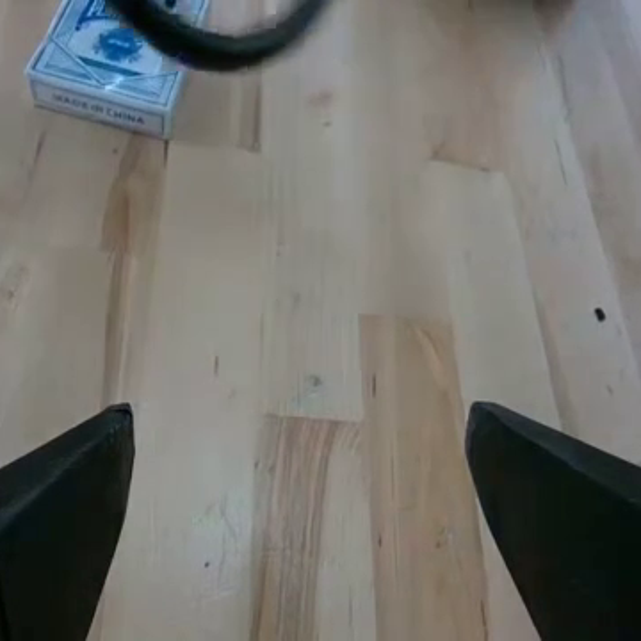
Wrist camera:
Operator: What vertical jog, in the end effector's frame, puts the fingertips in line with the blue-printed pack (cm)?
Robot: Up 7 centimetres.
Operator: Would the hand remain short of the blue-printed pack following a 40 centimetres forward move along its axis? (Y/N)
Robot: N.
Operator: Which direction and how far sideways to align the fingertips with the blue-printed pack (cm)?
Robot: Left 8 centimetres.
